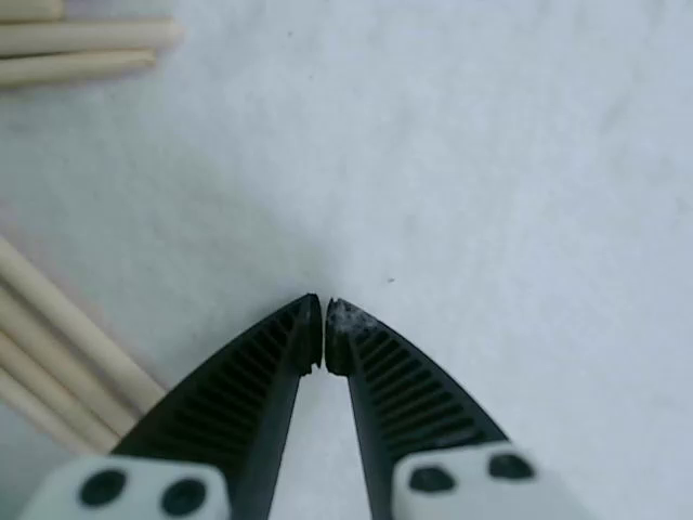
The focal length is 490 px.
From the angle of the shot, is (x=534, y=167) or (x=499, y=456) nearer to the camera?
(x=499, y=456)

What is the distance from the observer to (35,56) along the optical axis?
11.1 centimetres

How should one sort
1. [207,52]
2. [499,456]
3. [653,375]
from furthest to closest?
[653,375]
[207,52]
[499,456]

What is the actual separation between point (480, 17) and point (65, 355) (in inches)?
5.50

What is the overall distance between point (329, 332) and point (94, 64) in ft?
0.274

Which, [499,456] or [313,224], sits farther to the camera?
[313,224]

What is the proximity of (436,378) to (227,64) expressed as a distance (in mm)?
90

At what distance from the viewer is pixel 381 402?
9.6 cm

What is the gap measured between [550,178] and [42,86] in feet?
0.444

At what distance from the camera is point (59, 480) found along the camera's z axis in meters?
0.074

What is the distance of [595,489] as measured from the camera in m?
0.176

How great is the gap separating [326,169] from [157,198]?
0.044 metres

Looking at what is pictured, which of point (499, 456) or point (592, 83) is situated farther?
point (592, 83)

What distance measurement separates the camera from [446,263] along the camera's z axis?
14.4 cm

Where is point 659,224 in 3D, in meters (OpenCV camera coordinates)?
(0.095, -0.011, 0.154)

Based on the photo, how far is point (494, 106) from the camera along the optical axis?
13.7 centimetres

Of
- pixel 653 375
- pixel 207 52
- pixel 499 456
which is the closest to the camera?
pixel 499 456

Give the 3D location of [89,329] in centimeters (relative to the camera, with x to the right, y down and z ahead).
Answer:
(-6.8, 1.8, 12.5)

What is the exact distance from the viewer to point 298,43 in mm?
124

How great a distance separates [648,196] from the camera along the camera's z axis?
5.96 inches

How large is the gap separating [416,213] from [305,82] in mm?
46

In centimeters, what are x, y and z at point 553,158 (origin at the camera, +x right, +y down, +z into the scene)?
(5.8, -3.0, 14.3)

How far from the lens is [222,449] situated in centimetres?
8.5
